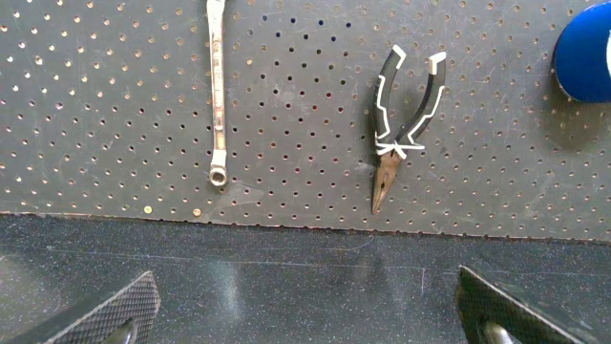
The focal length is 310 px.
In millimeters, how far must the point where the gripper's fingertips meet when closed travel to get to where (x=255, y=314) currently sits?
174

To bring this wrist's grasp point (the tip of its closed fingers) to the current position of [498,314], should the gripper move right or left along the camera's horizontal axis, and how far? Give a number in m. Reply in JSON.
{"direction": "right", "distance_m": 0.046}

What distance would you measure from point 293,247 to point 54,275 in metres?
0.21

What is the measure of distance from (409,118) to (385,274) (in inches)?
6.04

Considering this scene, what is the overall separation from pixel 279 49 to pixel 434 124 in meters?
0.17

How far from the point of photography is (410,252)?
32.1cm

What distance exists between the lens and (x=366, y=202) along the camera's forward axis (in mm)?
333

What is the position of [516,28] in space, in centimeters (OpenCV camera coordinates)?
(20.2, -13.5, 28.6)

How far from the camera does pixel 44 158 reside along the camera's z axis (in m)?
0.31

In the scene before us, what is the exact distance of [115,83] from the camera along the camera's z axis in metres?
0.29

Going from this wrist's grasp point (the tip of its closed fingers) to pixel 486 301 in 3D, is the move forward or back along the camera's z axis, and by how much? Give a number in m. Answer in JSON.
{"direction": "back", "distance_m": 0.020}

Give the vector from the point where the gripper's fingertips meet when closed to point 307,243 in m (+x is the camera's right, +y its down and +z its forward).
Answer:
(0.009, 0.037, 0.225)

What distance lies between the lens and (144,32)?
0.915 feet

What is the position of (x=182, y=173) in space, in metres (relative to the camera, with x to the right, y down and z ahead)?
(-0.120, 0.001, 0.317)

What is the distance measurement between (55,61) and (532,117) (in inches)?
18.22

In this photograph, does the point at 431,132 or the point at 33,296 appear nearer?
the point at 33,296

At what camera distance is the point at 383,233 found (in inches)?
13.49

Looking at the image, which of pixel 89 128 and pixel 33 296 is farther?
pixel 89 128

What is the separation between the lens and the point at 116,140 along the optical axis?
0.31 meters

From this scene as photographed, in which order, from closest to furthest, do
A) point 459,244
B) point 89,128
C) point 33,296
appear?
1. point 33,296
2. point 89,128
3. point 459,244

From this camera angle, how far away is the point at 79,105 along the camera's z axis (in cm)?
29.5

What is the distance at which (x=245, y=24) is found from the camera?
0.920 ft

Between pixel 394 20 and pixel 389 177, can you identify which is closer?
pixel 394 20

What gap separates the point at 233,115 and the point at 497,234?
319 millimetres

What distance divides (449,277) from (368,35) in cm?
24.1

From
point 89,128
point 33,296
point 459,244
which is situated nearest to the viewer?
point 33,296

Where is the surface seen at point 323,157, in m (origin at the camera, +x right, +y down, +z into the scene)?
(0.024, -0.016, 0.317)
